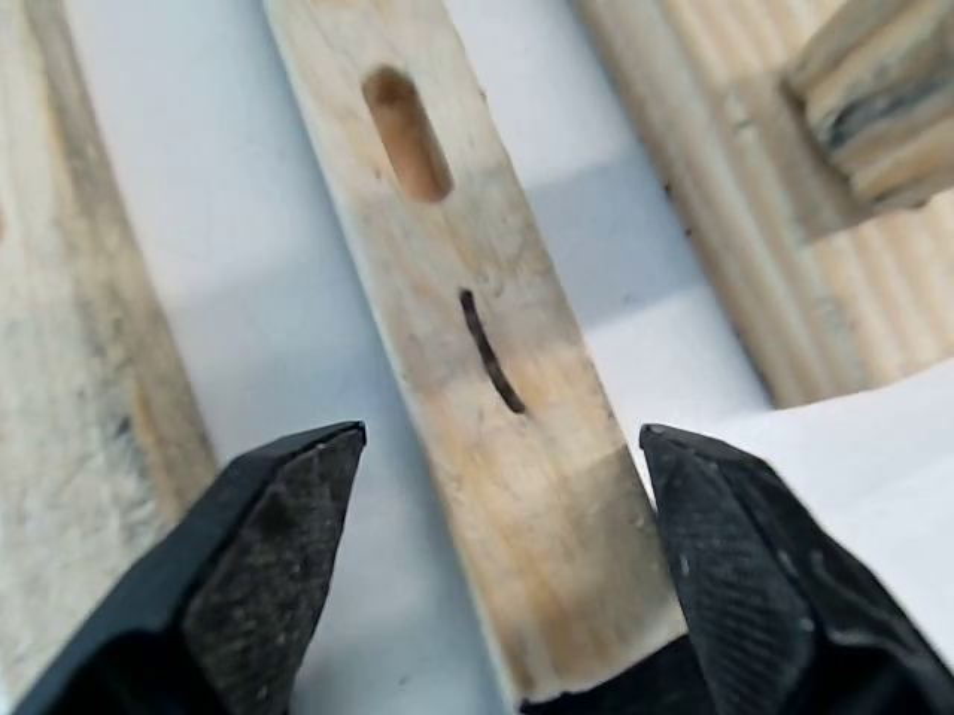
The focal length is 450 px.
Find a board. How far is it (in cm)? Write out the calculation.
Pixel: (547, 510)
Edges: (389, 358), (563, 297)
Size in pixels = sqrt((563 - 389)**2 + (358 - 297)**2) = 184 px
Physical size ~ 4.1 cm
Depth = focal length * physical size / size in pixels = 450 * 4.1 / 184 = 10.0 cm
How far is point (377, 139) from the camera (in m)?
0.105
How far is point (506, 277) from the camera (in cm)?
10.1
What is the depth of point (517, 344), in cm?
9.9
